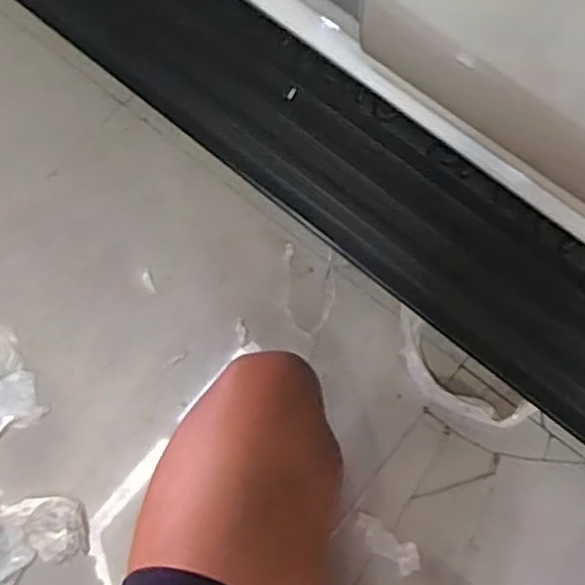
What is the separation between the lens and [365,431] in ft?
2.95

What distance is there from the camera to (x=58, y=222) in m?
1.02

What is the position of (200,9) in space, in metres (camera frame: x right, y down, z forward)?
(-0.082, -0.253, 0.642)

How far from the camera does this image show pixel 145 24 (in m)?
0.65

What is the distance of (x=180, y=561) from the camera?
0.60 meters

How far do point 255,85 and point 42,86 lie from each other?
1.883 feet

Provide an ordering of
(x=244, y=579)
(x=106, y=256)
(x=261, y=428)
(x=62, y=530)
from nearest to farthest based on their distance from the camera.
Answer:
(x=244, y=579) → (x=261, y=428) → (x=62, y=530) → (x=106, y=256)

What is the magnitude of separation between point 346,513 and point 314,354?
197mm

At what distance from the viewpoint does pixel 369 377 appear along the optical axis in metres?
0.92

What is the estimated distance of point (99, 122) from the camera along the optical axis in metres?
1.04

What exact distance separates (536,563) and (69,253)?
71.9cm

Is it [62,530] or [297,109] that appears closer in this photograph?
[297,109]

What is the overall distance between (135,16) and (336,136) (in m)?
0.22

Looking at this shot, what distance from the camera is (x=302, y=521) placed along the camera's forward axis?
626 millimetres

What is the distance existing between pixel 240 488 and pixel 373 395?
0.33 meters

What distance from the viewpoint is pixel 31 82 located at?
1.07m

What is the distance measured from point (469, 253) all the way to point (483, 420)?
388 mm

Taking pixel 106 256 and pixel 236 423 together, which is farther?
pixel 106 256

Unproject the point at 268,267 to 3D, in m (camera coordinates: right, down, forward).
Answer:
(-0.032, -0.034, 0.974)

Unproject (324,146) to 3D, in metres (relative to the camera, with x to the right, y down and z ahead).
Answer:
(0.027, -0.123, 0.609)

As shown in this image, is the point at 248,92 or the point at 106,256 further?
the point at 106,256

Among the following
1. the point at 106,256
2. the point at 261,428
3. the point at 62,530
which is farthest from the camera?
the point at 106,256

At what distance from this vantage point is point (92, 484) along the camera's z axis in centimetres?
90.2
